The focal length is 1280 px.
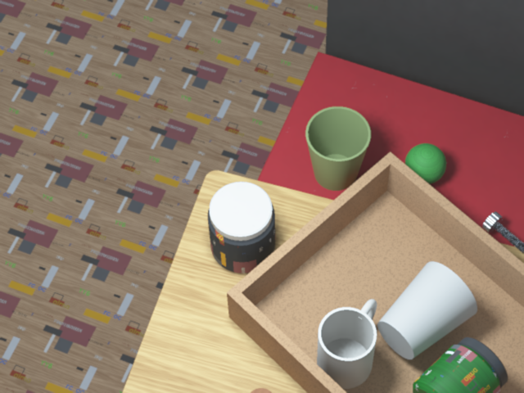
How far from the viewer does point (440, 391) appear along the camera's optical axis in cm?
153.3

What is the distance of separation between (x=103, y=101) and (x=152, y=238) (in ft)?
1.27

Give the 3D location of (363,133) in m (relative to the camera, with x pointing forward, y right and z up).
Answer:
(1.727, 0.137, 0.085)

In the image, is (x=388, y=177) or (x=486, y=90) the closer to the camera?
(x=388, y=177)

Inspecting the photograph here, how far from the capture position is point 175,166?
2.89 metres

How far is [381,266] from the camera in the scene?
5.610ft

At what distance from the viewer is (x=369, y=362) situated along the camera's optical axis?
1586mm

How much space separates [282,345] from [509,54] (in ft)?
1.86

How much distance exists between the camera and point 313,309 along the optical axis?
168.0 centimetres

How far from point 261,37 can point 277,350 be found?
157.3 cm

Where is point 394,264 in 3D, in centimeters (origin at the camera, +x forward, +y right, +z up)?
(171.1, 17.7, -9.1)

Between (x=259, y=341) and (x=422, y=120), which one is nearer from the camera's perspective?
(x=259, y=341)

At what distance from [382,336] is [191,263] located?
27.9cm

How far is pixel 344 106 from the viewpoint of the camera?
6.049ft

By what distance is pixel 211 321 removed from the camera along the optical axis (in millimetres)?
1677

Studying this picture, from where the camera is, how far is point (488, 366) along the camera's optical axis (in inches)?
61.10

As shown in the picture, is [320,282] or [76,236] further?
[76,236]
